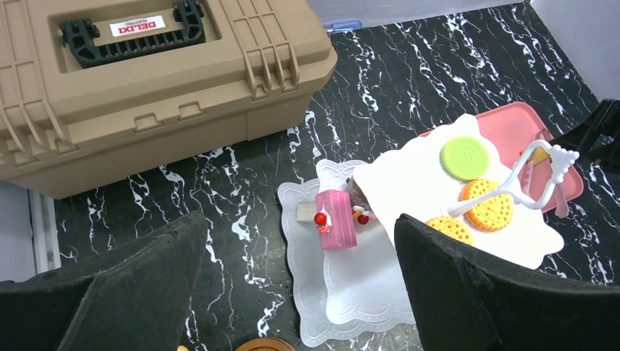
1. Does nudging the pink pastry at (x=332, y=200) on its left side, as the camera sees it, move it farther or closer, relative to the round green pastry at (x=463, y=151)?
closer
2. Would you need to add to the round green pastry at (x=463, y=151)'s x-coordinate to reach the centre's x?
no
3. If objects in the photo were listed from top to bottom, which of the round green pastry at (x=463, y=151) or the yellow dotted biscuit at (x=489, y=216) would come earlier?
the round green pastry
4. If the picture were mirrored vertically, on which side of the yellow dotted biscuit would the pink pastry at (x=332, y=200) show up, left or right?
left
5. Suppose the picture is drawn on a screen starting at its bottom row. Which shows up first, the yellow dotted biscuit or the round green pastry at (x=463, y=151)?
the yellow dotted biscuit
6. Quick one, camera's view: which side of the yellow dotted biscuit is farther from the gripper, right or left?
right
